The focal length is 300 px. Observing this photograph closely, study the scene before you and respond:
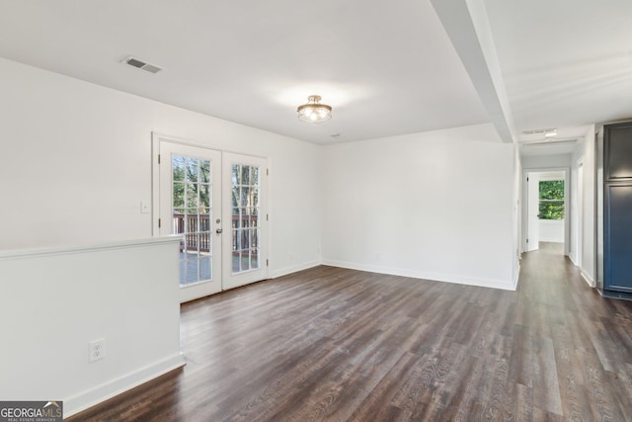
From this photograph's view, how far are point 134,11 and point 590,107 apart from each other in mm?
5065

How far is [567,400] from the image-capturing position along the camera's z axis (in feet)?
6.66

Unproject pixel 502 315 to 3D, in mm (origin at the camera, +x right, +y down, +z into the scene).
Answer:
(2216, 1246, 3584)

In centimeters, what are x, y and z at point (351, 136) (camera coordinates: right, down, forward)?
(66, -140, 570)

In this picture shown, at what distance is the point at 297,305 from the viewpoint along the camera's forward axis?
393 centimetres

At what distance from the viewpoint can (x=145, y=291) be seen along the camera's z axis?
2.30 meters

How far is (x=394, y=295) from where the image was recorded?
171 inches

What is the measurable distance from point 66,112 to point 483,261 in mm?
5764

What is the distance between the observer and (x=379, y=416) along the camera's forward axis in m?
1.88

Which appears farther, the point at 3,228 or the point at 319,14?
the point at 3,228

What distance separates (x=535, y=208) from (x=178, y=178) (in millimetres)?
10449

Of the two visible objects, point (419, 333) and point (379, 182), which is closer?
point (419, 333)

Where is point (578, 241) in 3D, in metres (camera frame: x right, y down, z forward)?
(5.51, 0.64, 6.32)

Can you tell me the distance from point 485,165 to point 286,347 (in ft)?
13.4

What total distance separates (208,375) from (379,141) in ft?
15.8

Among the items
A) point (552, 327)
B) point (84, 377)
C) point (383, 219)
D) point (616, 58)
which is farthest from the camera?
point (383, 219)

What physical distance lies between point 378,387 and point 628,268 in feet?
14.6

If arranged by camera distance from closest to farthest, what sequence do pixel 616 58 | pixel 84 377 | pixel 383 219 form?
pixel 84 377 → pixel 616 58 → pixel 383 219

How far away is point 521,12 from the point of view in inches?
79.0

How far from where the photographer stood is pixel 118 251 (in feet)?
7.06

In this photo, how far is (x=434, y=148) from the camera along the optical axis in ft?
17.2

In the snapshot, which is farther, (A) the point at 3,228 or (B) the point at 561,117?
(B) the point at 561,117

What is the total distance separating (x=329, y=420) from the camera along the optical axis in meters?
1.84
